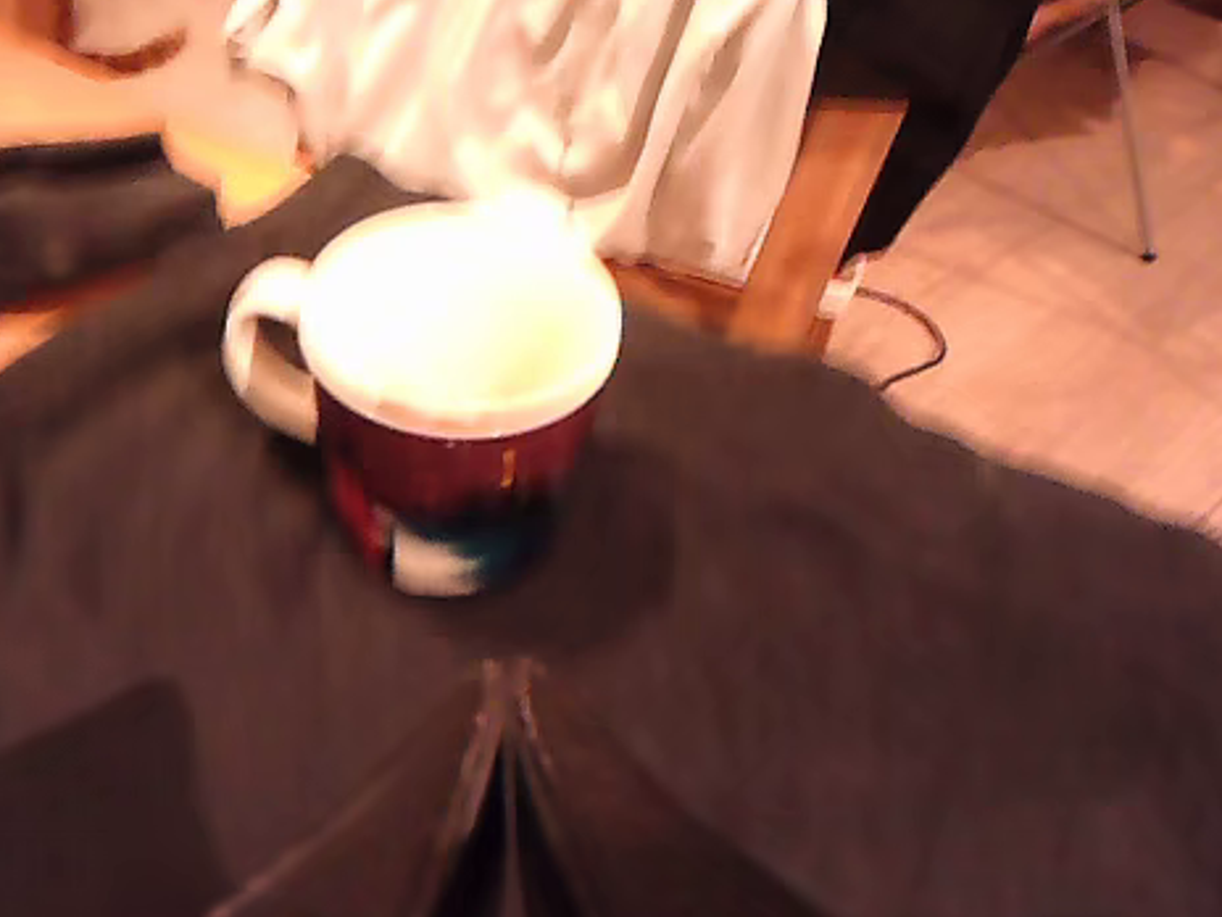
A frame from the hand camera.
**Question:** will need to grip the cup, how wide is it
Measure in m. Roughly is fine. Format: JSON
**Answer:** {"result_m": 0.09}

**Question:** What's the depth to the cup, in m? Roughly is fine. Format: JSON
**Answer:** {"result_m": 0.34}

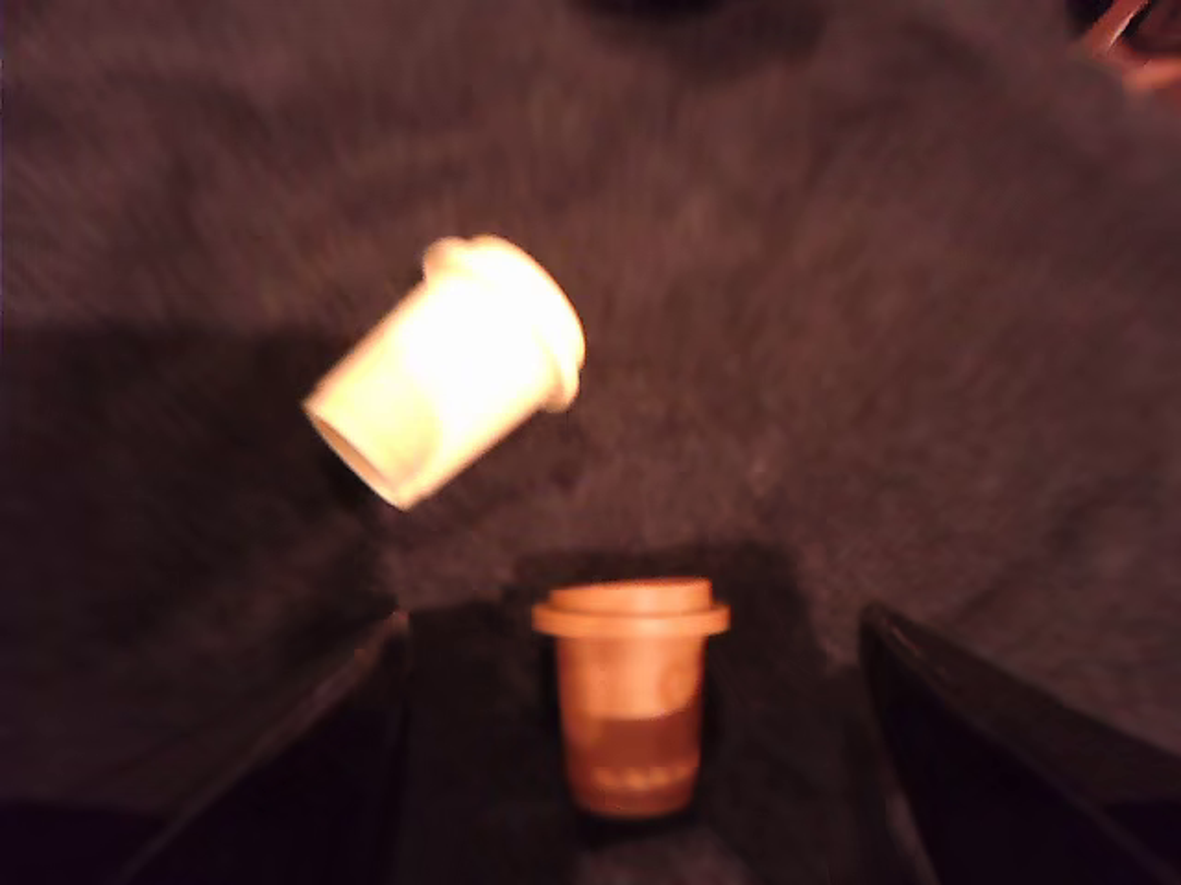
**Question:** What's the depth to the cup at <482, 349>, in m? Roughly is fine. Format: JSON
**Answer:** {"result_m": 0.14}

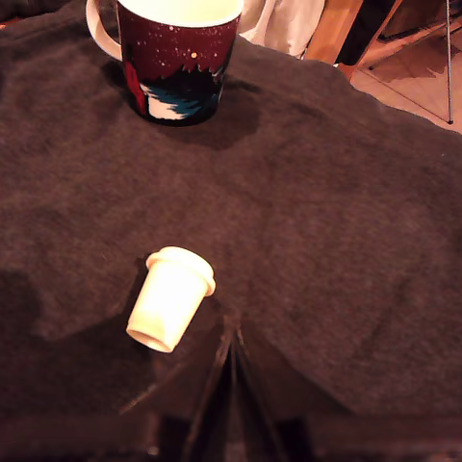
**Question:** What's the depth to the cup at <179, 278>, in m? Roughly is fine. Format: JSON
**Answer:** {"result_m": 0.21}

